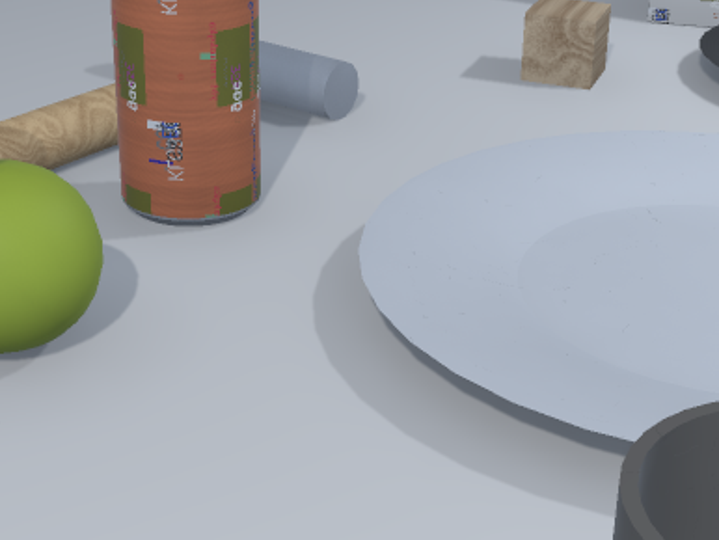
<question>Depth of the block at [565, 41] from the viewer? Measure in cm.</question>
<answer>70.9</answer>
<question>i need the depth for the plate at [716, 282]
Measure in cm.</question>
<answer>51.1</answer>
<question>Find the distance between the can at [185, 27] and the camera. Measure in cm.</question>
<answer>51.8</answer>
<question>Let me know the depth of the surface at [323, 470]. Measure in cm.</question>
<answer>40.7</answer>
